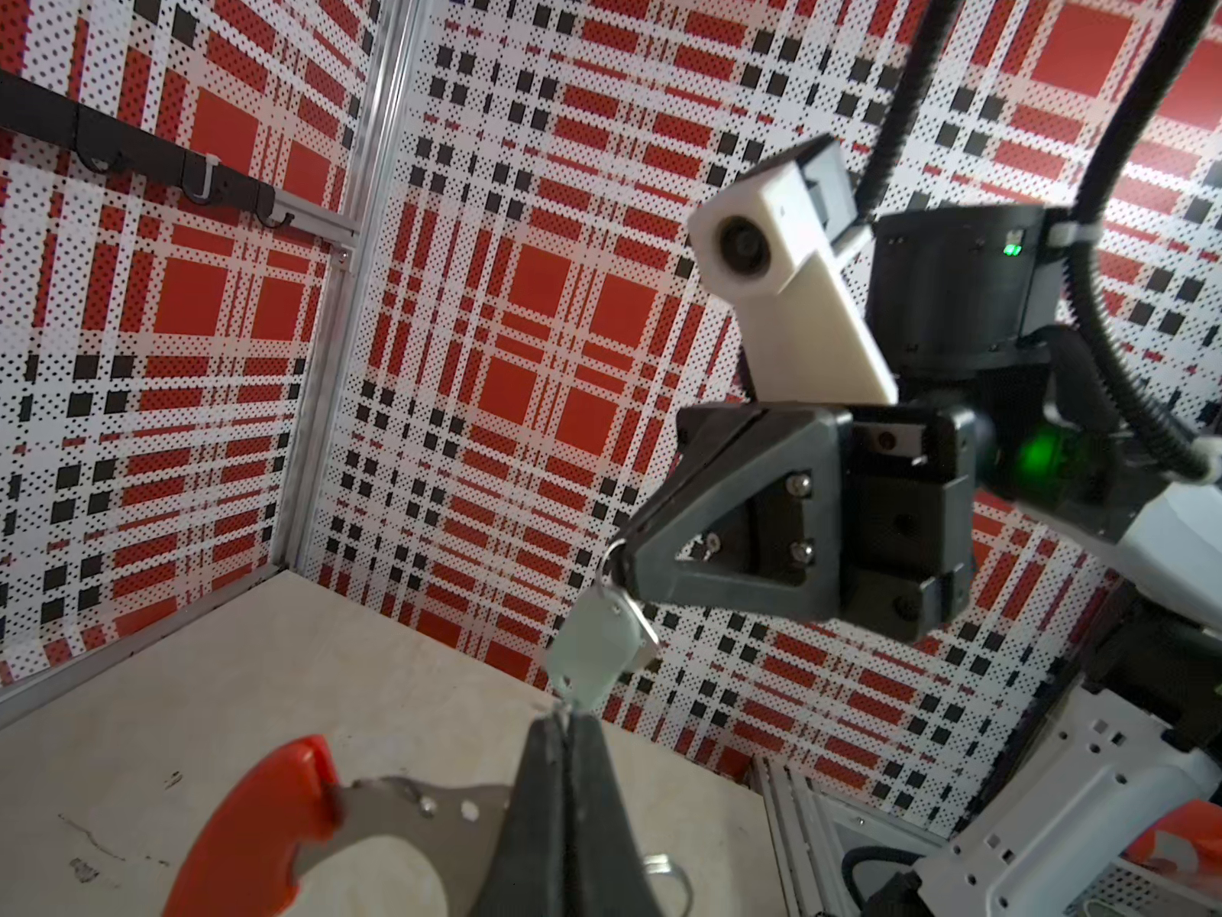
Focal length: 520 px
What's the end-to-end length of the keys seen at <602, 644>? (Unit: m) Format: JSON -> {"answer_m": 0.036}
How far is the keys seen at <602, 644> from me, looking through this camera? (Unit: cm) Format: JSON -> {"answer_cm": 14.6}
